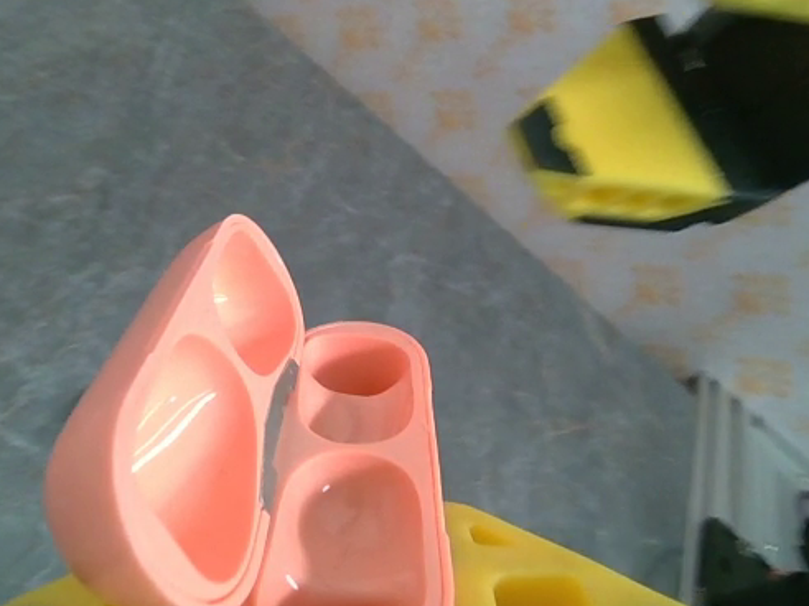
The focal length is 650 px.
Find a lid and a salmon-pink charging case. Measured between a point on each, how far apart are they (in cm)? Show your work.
Lid: at (157, 519), depth ~ 5.4 cm
Salmon-pink charging case: at (333, 585), depth ~ 6.5 cm
Gap in the image plane ~ 1.8 cm
Depth gap = 6.5 - 5.4 = 1.1 cm
Distance = sqrt(gap in the image plane**2 + depth gap**2) = sqrt(1.8**2 + 1.1**2) = 2.1 cm
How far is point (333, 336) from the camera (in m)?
0.098
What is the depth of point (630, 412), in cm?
56.6
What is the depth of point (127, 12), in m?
0.565
